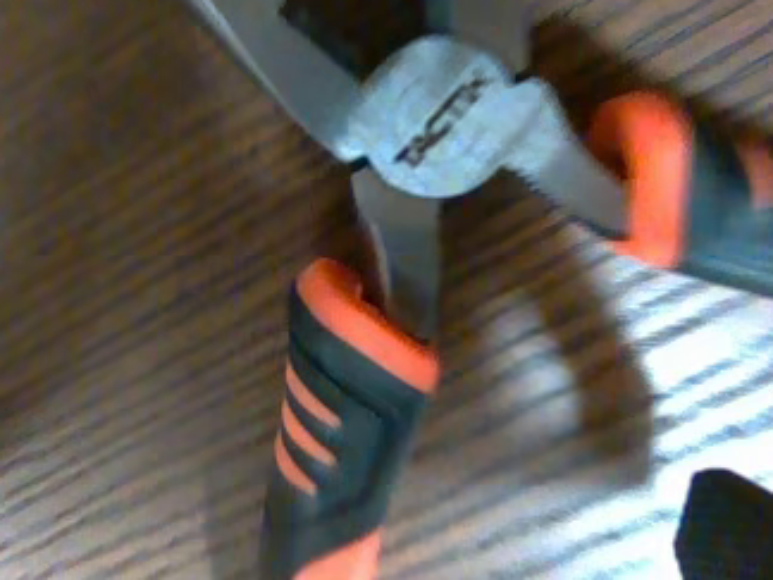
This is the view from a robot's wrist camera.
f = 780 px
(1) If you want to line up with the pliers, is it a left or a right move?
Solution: Right, I think.
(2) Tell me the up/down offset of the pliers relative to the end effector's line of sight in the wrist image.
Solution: You need 42 millimetres up.
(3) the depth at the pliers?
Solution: I'd estimate 76 millimetres.
